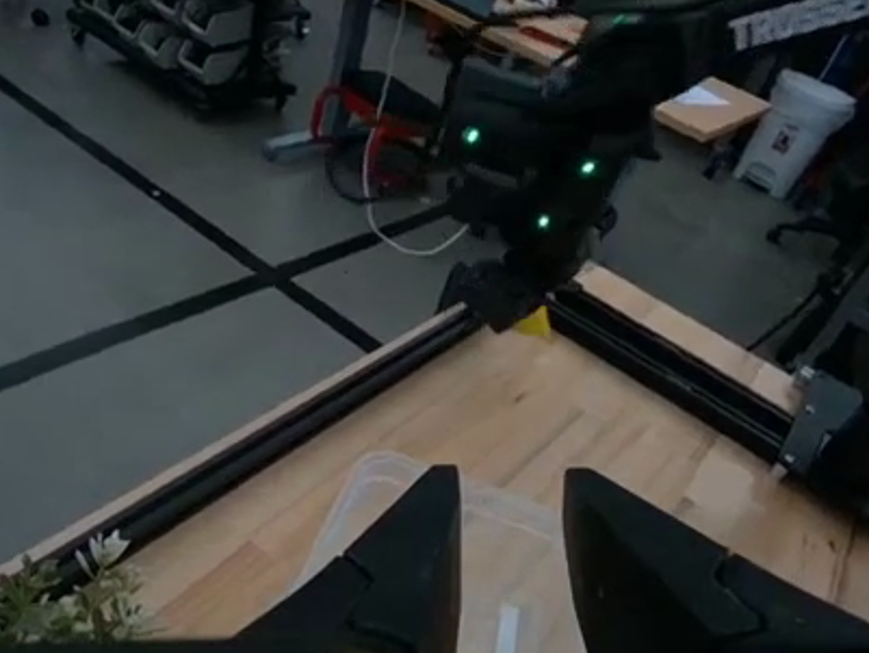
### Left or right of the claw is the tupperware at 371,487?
left

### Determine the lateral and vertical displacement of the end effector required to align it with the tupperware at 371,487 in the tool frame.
left by 6.2cm; down by 16.0cm

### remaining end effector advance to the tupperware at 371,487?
30.6cm

